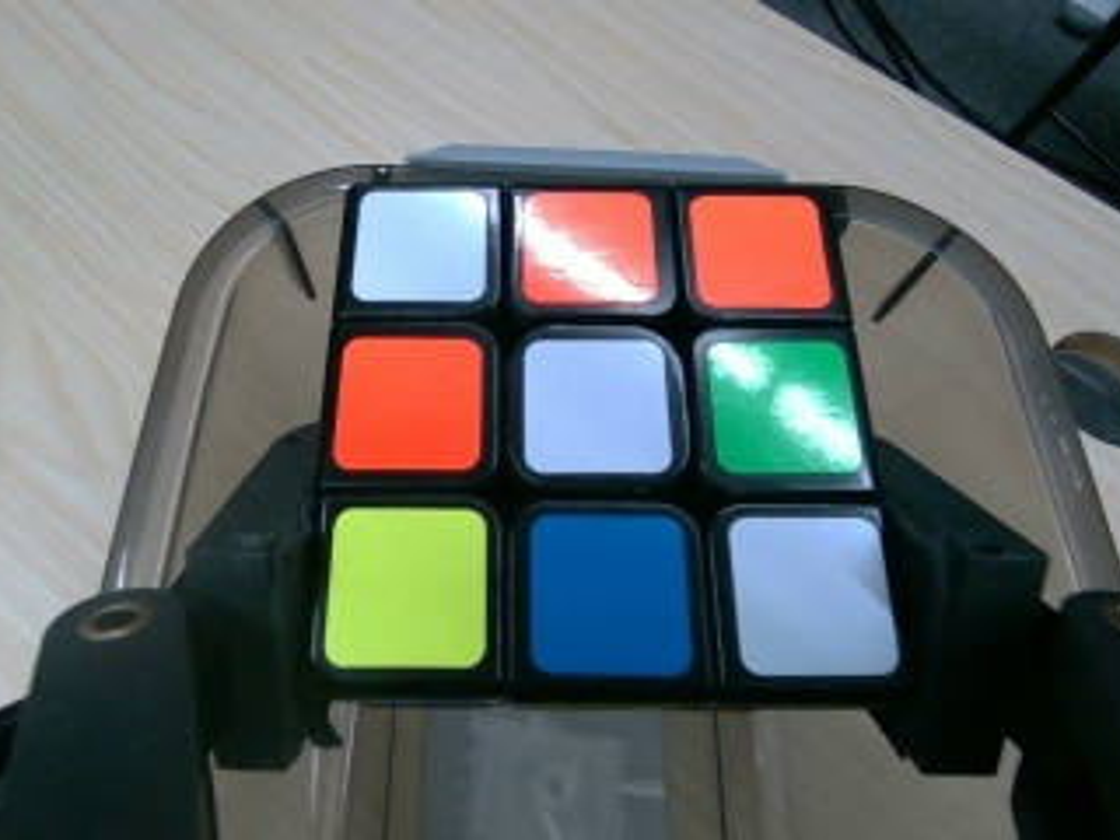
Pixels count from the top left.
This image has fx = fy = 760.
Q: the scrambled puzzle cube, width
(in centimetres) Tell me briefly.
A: Maybe 5.7 cm.
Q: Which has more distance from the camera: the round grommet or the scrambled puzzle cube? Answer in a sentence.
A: I'd go with the round grommet.
